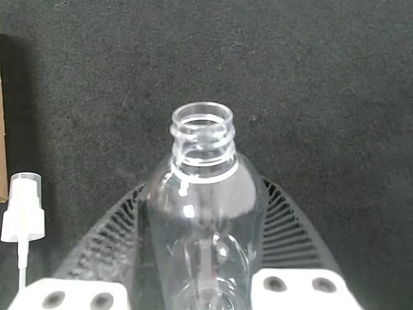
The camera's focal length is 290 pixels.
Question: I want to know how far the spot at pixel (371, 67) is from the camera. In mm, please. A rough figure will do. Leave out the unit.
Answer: 216

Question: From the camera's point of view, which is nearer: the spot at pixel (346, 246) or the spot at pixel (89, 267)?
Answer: spot at pixel (89, 267)

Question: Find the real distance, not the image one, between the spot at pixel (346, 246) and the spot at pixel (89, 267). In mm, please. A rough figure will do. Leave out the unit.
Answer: 153

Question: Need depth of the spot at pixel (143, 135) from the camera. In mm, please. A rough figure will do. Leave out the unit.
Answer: 213

